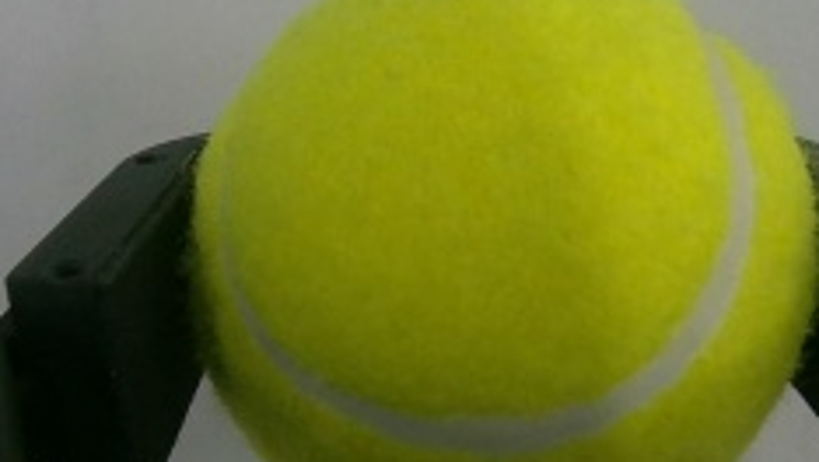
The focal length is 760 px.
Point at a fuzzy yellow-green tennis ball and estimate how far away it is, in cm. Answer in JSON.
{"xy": [505, 218], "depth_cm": 6.9}
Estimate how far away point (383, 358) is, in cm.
6.8
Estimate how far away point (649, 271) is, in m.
0.068
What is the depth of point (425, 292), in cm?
6.8
